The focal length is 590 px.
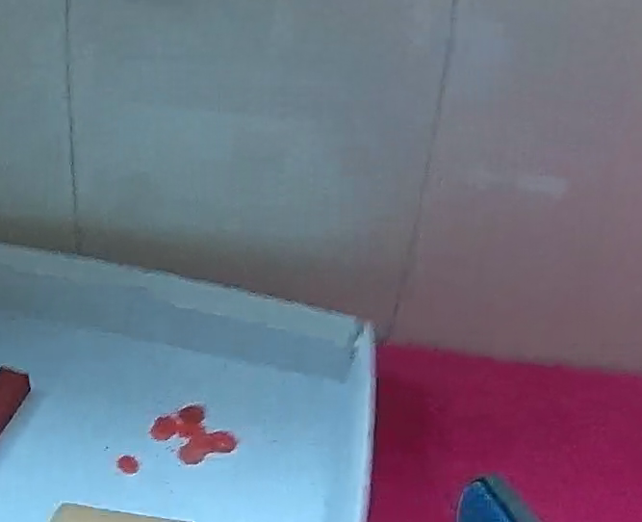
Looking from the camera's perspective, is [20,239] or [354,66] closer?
[354,66]

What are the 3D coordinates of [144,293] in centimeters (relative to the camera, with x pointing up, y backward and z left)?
(-1.7, -31.6, 9.6)

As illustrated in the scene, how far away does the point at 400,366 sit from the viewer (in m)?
0.348

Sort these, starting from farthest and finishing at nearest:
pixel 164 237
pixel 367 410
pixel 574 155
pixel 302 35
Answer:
pixel 164 237 > pixel 574 155 > pixel 302 35 > pixel 367 410

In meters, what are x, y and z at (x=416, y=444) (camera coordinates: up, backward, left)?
(-0.094, -0.297, -0.052)

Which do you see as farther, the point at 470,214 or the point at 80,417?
the point at 470,214

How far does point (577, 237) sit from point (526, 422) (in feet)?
0.363

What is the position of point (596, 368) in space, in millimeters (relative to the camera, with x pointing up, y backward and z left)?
(-69, -373, -192)

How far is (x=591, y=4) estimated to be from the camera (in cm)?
26.4

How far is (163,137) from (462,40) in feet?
0.540

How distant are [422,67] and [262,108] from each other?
8.4cm

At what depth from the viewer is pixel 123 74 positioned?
28.8 centimetres

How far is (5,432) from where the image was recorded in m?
0.248

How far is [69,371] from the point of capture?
0.291 m

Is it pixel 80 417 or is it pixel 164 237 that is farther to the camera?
pixel 164 237

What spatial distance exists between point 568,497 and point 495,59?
22.5 centimetres

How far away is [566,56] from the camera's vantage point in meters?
0.279

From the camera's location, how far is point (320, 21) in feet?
0.903

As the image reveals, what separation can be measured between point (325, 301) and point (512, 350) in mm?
127

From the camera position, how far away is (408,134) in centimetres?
30.4

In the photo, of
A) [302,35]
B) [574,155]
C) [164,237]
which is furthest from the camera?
[164,237]

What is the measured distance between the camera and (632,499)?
278 mm

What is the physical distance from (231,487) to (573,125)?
254mm
